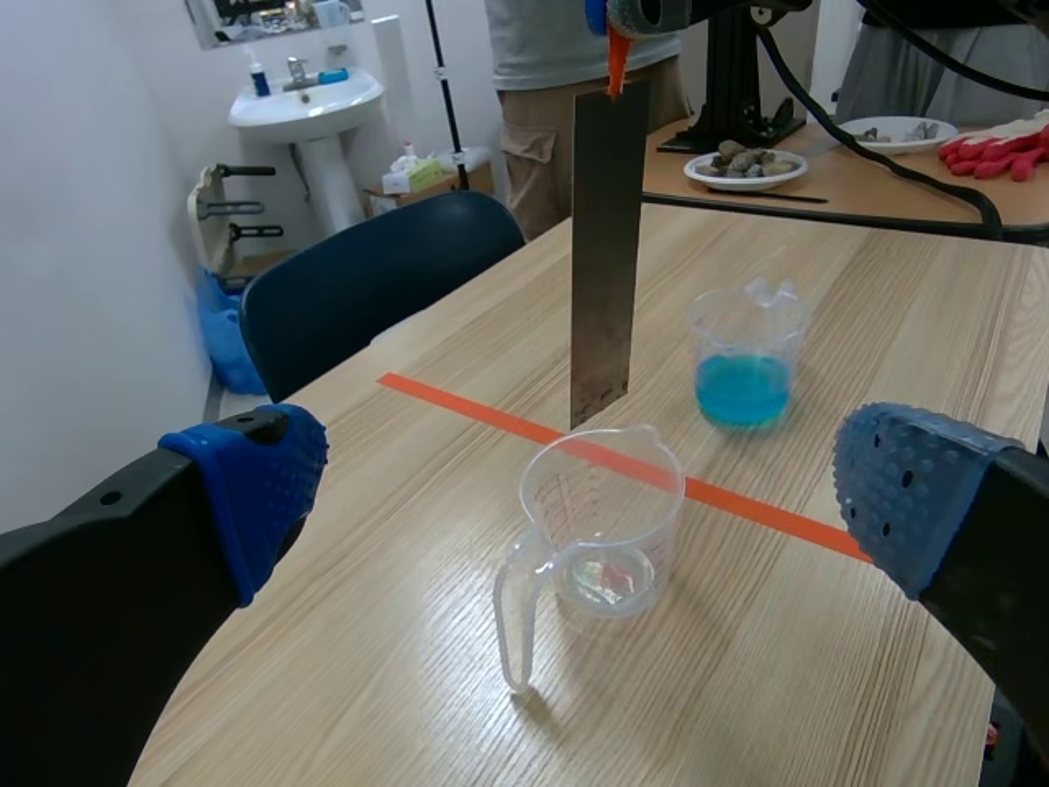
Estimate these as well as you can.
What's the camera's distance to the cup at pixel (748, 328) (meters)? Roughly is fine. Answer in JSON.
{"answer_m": 0.55}
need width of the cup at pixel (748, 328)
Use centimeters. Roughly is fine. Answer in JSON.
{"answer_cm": 8}
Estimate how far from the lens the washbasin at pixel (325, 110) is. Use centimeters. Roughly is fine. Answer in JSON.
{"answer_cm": 234}
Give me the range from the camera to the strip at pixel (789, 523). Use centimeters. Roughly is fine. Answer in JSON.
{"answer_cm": 43}
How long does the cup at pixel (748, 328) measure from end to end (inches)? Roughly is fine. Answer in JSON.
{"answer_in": 5}
